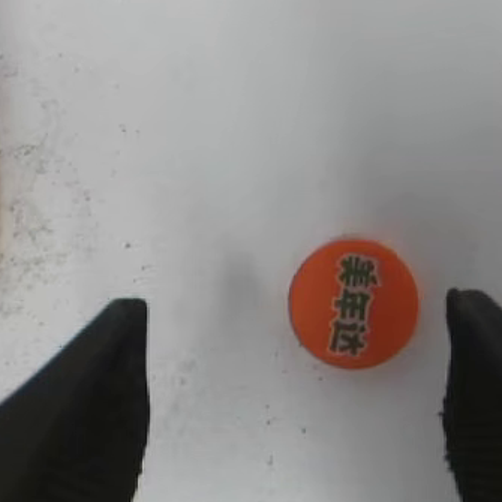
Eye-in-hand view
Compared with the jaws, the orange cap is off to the right.
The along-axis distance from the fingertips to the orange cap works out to 3.3 centimetres.
